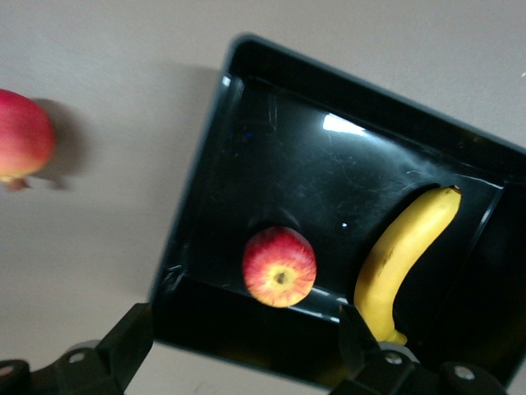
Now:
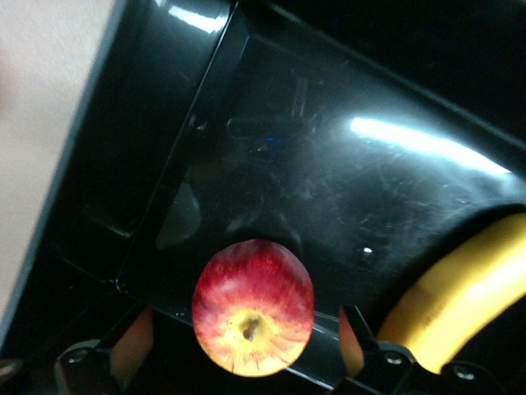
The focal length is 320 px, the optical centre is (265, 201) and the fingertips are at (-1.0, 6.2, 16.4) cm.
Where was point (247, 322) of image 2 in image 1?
[278, 274]
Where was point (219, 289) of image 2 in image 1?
[261, 256]
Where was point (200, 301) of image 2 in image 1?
[250, 265]
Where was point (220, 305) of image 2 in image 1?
[262, 265]
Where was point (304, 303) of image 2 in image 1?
[310, 257]
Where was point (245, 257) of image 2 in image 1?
[271, 236]
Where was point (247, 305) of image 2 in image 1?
[277, 263]
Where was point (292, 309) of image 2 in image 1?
[304, 261]
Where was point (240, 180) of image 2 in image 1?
[257, 190]
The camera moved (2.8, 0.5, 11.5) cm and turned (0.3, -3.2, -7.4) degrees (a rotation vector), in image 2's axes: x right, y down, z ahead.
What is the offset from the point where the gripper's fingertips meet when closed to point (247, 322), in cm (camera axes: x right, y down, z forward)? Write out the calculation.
Same point in image 1: (278, 274)
Lens distortion: small
Corrected for the turn = (278, 274) rotated by (-0.3, 3.2, 7.4) degrees = (286, 278)
Disparity in y = 278 - 322 = -44 px
Pixels from centre = 278 - 201 = 77 px
Depth = (focal length × move down - pixels from centre × move ahead) / disparity = (320 × 0.5 - 77 × 11.5) / (-44) = (160 - 885.5) / (-44) = -725.5 / (-44) = 16.5 cm
Right of the camera = (x - centre x) × depth / focal length = (247 - 265) × 16.5 / 320 = -0.9 cm
Down from the camera = (y - centre y) × depth / focal length = (322 - 201) × 16.5 / 320 = 6.2 cm
Offset = (right, down, depth) - fingertips = (-0.9, 6.2, 16.5) - (-1.0, 6.2, 16.4) = (0.1, 0.0, 0.1) cm
Between the fingers? yes
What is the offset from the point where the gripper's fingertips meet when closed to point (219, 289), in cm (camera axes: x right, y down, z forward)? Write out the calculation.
Same point in image 1: (261, 256)
Lens distortion: small
Corrected for the turn = (261, 256) rotated by (-0.3, 3.2, 7.4) degrees = (272, 258)
Disparity in x = 272 - 219 = 53 px
Pixels from centre = 272 - 265 = 7 px
Depth = (focal length × move right - pixels from centre × move ahead) / disparity = (320 × 2.8 - 7 × 11.5) / 53 = (896 - 80.5) / 53 = 815.5 / 53 = 15.4 cm
Right of the camera = (x - centre x) × depth / focal length = (219 - 265) × 15.4 / 320 = -2.2 cm
Down from the camera = (y - centre y) × depth / focal length = (289 - 201) × 15.4 / 320 = 4.2 cm
Offset = (right, down, depth) - fingertips = (-2.2, 4.2, 15.4) - (-1.0, 6.2, 16.4) = (-1.2, -2.0, -1.0) cm
Between the fingers? no
